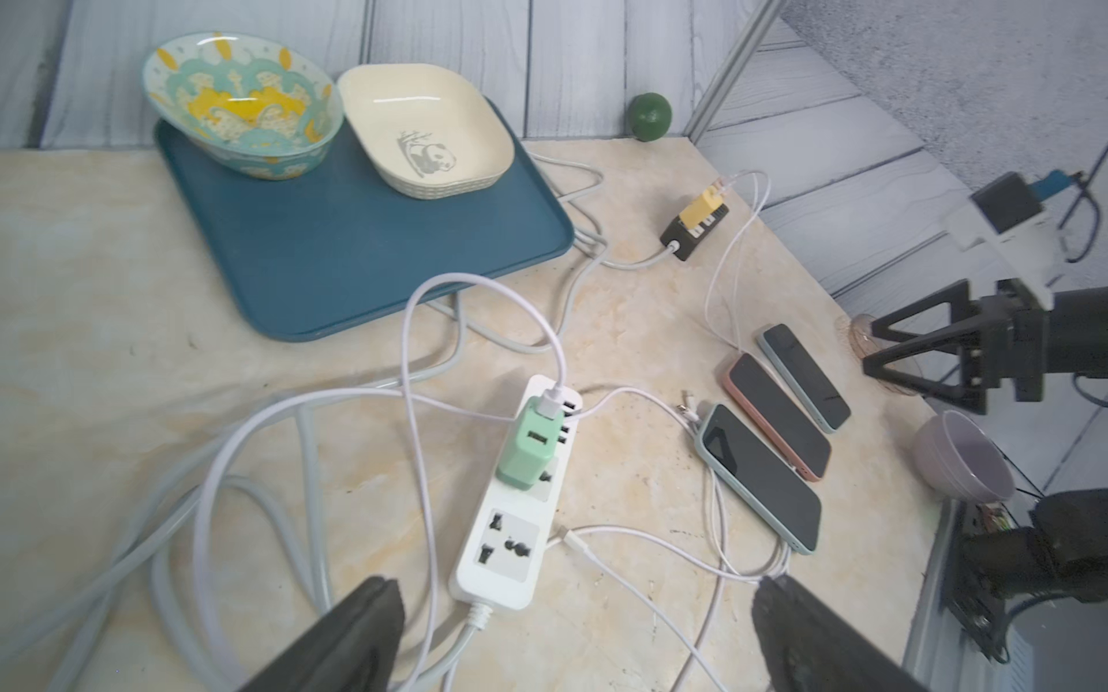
Now determine: the phone @ (x=752, y=469) or the white power strip, which is farther from the camera?
The phone.
What's the real length of the phone @ (x=752, y=469), longest dimension? (in centimetres)
Roughly 14.9 centimeters.
distance from the white power strip @ (x=494, y=578) to the phone @ (x=752, y=469)? (in centimetres)
Roughly 27.1 centimeters.
